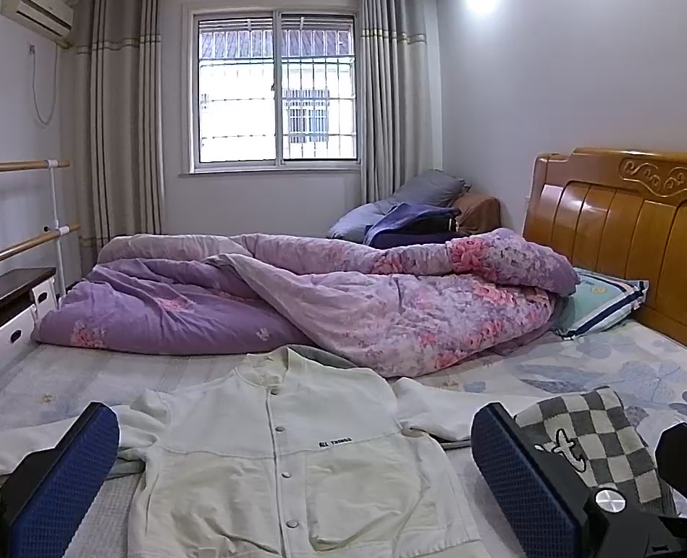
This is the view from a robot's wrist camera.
Prompt: Taking point <341, 381> as the closer one, how much farther is point <208, 82>? Measure in m. Return JSON.
Response: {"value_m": 2.42}

Prompt: Taking point <405, 428> as the closer one, how much farther is point <226, 11>? Measure in m. Return JSON.
Response: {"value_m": 2.38}

Prompt: Taking point <207, 364> as the closer one, how much farther is point <468, 102>? Measure in m. Return JSON.
Response: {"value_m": 2.05}

